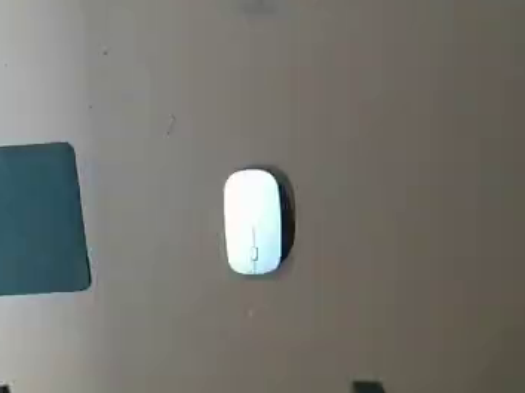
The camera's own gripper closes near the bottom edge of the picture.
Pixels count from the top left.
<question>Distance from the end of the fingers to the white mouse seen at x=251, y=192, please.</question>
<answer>44.1 centimetres in a straight line.</answer>
